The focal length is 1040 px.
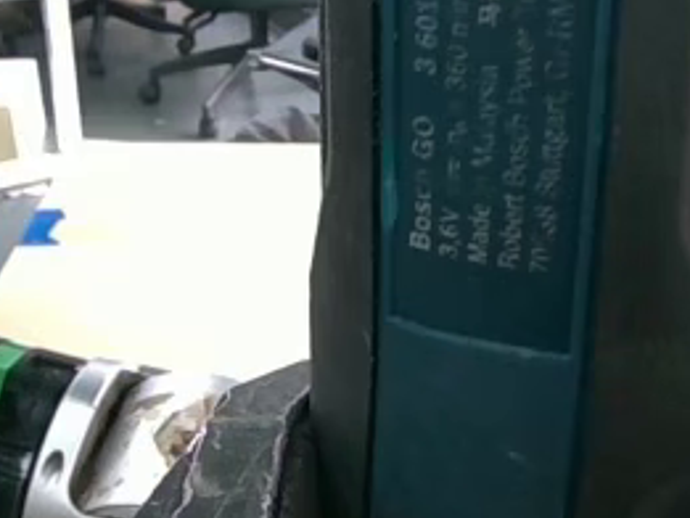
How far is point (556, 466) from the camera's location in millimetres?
65

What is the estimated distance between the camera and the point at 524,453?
0.065 meters

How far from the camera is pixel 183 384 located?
279mm

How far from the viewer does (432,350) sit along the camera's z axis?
66 millimetres

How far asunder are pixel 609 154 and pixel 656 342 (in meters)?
0.012

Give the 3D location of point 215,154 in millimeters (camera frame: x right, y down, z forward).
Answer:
(-82, -68, 690)

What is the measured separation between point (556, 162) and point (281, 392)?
33 mm

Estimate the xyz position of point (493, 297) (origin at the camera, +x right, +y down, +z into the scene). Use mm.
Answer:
(9, 2, 62)

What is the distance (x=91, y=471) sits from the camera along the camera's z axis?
10.36 inches

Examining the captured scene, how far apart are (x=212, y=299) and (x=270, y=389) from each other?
1.486ft

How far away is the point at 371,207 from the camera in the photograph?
2.58 inches

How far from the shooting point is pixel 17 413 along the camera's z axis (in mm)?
264

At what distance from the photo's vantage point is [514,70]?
58 mm

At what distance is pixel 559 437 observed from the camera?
0.064m

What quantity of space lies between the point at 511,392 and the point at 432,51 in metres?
0.021

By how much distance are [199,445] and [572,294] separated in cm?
3.1

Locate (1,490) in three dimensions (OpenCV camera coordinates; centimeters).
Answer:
(-8.1, 5.6, 25.8)
